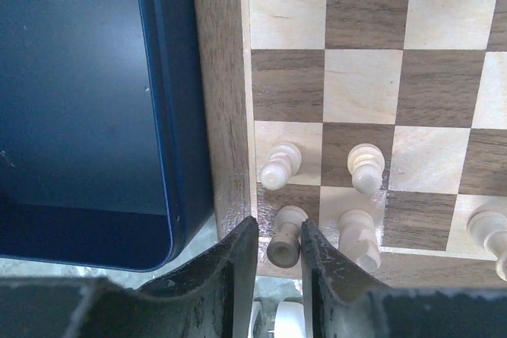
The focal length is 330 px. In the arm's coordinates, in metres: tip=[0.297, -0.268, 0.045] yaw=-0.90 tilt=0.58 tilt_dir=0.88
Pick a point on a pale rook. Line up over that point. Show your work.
Pale rook: pixel (285, 236)
Spot straight below the gripper: (279, 223)
Gap right in the image ≈ 0.004 m
Gap up in the image ≈ -0.003 m
Image right, in the arm's axes = (cos(yaw), sin(yaw)) = (cos(-0.90), sin(-0.90)) = (0.622, -0.783)
Image up, in the arm's axes = (-sin(yaw), cos(yaw)) = (0.783, 0.622)
Move = gap right · image right + gap up · image up = 0.004 · (0.622, -0.783) + (-0.003) · (0.783, 0.622) = (0.000, -0.005) m
New position = tip + move = (0.297, -0.268) + (0.000, -0.005) = (0.297, -0.273) m
Length of the move = √(0.000² + (-0.005)²) = 0.005 m
Already lined up (within 0.02 m)? 0.005 < 0.02, so yes
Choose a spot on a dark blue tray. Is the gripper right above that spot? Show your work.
Dark blue tray: pixel (70, 115)
Spot straight below the gripper: (279, 223)
Gap right in the image ≈ -0.129 m
Gap up in the image ≈ 0.041 m
Image right, in the arm's axes = (cos(yaw), sin(yaw)) = (cos(-0.90), sin(-0.90)) = (0.622, -0.783)
Image up, in the arm's axes = (-sin(yaw), cos(yaw)) = (0.783, 0.622)
Move = gap right · image right + gap up · image up = -0.129 · (0.622, -0.783) + 0.041 · (0.783, 0.622) = (-0.048, 0.127) m
New position = tip + move = (0.297, -0.268) + (-0.048, 0.127) = (0.249, -0.141) m
Length of the move = √((-0.048)² + 0.127²) = 0.136 m
Lined up (within 0.02 m)? 0.136 ≥ 0.02, so no
